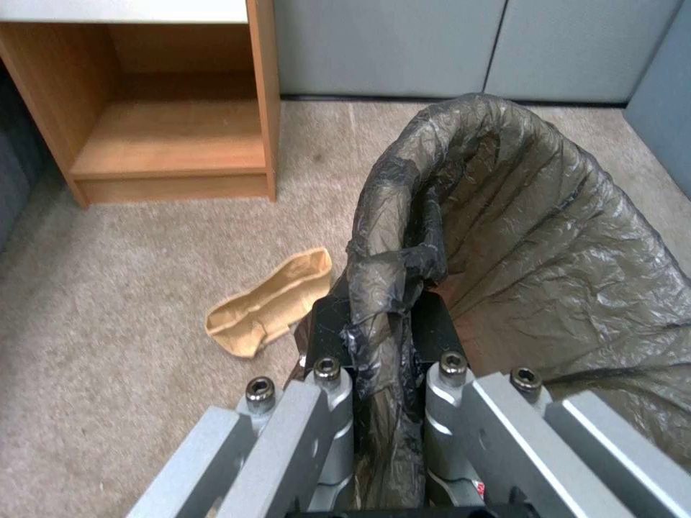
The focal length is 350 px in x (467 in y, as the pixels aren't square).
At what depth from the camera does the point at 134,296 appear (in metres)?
0.610

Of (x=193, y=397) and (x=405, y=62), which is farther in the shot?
(x=405, y=62)

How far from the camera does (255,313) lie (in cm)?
55.5

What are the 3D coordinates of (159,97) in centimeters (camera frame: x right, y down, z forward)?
(-42.8, -28.7, 80.9)

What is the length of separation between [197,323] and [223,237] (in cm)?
15.1

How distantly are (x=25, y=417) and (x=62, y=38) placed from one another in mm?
513

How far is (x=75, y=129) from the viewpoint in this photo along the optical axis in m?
0.682

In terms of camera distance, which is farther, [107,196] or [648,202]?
[648,202]

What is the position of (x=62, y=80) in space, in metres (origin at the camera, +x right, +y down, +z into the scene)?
(-0.526, -0.255, 0.649)

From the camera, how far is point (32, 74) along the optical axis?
581 mm

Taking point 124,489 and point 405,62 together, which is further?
point 405,62

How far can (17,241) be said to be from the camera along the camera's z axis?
0.658m

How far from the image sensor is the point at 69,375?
532 mm

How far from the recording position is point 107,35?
80.0 centimetres

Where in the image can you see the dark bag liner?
(547,237)

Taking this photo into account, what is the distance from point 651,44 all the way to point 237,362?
3.835ft

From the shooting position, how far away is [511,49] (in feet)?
2.981

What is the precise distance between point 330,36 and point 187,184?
442 millimetres
